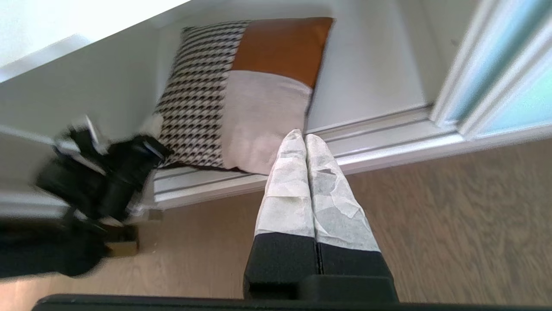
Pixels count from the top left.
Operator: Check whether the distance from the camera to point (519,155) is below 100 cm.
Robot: yes
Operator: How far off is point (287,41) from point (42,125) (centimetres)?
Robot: 52.9
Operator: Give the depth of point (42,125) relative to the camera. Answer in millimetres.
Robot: 532
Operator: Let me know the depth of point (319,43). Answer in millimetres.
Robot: 648
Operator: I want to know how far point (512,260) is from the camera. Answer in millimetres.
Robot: 546
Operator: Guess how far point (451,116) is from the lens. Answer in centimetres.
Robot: 54.4
